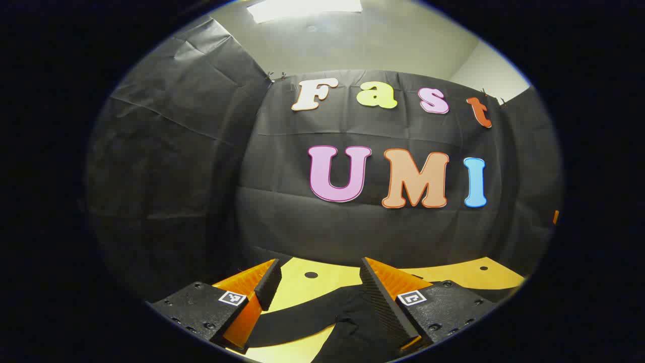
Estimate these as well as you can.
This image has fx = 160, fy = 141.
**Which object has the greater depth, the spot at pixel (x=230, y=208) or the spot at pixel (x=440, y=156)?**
the spot at pixel (x=230, y=208)

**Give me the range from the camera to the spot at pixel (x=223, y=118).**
70.0 cm

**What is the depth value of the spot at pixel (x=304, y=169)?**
86.3 cm

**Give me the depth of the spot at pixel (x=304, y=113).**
95.6 cm

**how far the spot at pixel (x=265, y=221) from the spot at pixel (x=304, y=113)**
80.0 cm

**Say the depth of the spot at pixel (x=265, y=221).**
83.2 cm

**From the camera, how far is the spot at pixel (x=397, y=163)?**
75.1 cm

